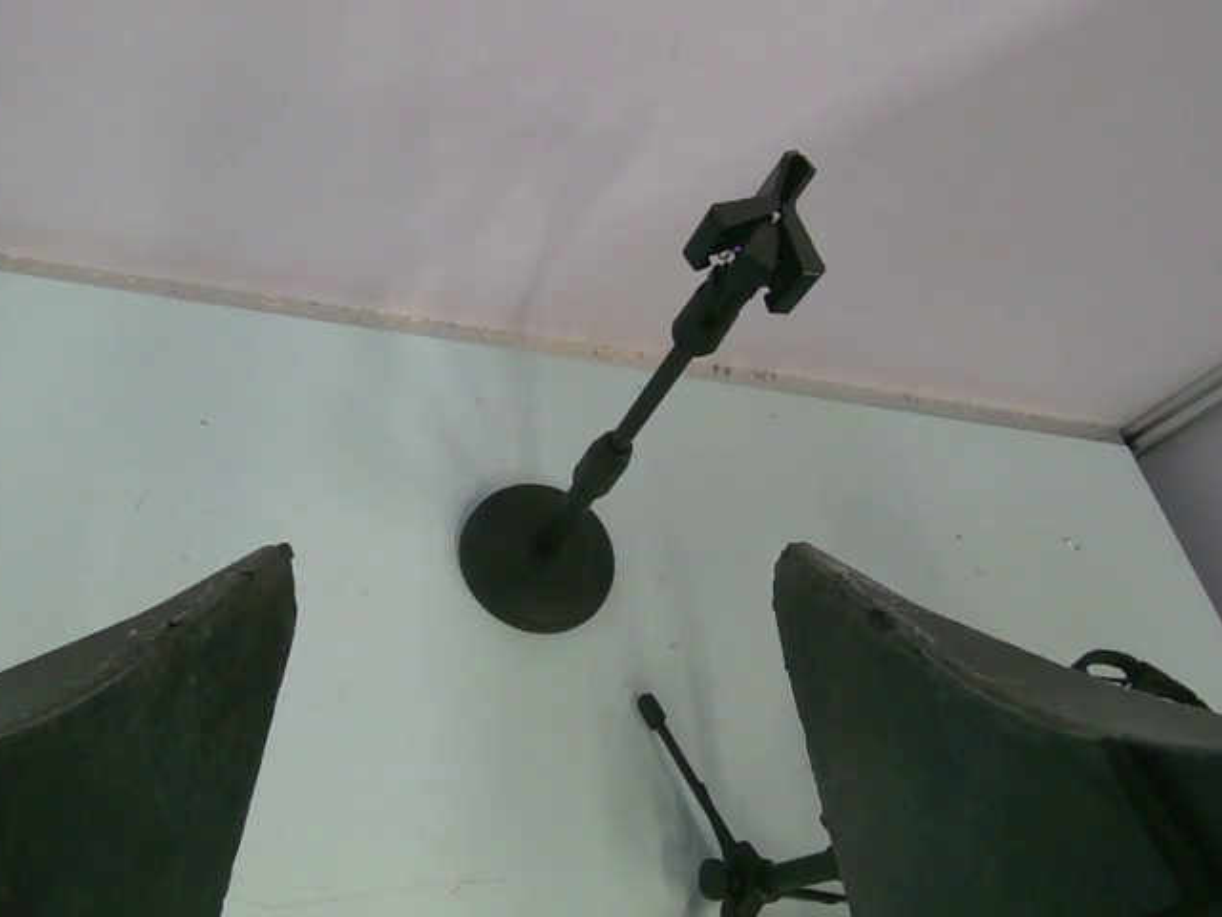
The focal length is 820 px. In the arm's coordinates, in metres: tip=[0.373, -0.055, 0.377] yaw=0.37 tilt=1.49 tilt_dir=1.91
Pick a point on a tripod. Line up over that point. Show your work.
Tripod: at (747, 879)
Where the gripper would land: (346, 874)
Offset right in the image ≈ 0.219 m
Offset up in the image ≈ 0.000 m
Image right, in the arm's axes = (cos(yaw), sin(yaw)) = (cos(0.37), sin(0.37)) = (0.932, 0.362)
Image up, in the arm's axes = (-sin(yaw), cos(yaw)) = (-0.362, 0.932)
Move = offset right * image right + offset up * image up = 0.219 * (0.932, 0.362) + 0.000 * (-0.362, 0.932) = (0.204, 0.079) m
New position = tip + move = (0.373, -0.055) + (0.204, 0.079) = (0.577, 0.024) m
Distance to move = sqrt(0.204^2 + 0.079^2) = 0.219 m
Already lined up (within 0.02 m)? 0.219 >= 0.02, so no
